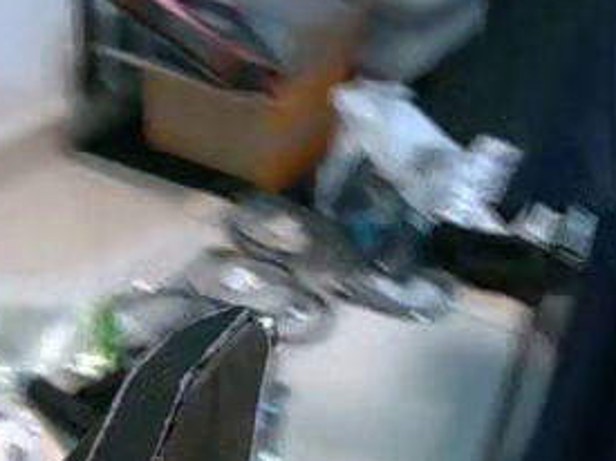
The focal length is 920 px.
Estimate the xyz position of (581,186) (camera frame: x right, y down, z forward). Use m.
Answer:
(0.154, -0.025, 0.503)

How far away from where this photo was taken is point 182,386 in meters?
0.091

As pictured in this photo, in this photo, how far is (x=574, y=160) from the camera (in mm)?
498

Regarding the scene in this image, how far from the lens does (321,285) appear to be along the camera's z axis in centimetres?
146.7

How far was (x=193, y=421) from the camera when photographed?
3.54 inches

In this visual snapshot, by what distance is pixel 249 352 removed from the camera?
108 millimetres

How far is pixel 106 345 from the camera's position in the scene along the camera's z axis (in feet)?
4.261

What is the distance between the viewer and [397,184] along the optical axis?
1502mm

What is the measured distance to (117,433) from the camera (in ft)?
0.281

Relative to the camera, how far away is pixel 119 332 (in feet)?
4.348

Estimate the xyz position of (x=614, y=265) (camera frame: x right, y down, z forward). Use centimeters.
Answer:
(18.6, 2.1, 53.8)
